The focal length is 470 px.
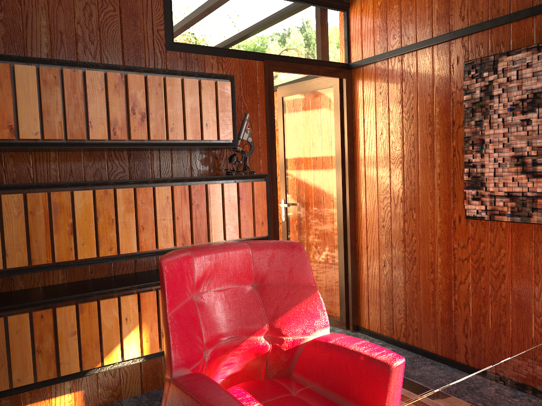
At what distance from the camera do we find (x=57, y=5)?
91.5 inches

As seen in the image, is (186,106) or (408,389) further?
(408,389)

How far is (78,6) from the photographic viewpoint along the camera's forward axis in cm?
238

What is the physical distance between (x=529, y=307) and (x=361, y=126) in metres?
1.58

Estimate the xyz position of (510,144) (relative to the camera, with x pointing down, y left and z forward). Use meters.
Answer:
(-0.30, -1.22, 2.39)

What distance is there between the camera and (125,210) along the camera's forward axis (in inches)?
87.7

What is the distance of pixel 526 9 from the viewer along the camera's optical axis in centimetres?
232

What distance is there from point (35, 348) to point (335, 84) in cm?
254

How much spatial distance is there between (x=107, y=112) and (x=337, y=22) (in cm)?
190

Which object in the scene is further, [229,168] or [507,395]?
[229,168]

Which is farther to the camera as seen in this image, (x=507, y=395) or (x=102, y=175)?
(x=102, y=175)

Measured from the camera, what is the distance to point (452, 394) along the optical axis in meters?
1.19

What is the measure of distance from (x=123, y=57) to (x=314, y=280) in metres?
1.64

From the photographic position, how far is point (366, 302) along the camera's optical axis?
11.2ft

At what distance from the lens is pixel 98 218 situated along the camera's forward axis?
7.09 feet

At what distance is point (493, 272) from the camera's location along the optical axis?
2578 mm

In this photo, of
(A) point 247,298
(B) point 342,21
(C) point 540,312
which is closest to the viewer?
(A) point 247,298

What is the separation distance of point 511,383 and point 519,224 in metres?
1.41

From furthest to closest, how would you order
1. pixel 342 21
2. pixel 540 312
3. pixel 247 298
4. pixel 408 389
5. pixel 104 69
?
pixel 342 21 → pixel 408 389 → pixel 540 312 → pixel 104 69 → pixel 247 298

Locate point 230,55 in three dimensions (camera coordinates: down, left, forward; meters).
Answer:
(-0.90, 0.25, 2.87)

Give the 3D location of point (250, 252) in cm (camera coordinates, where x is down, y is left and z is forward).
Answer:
(18, 8, 174)

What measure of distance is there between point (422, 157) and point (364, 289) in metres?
1.08

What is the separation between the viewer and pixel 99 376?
2.50 metres
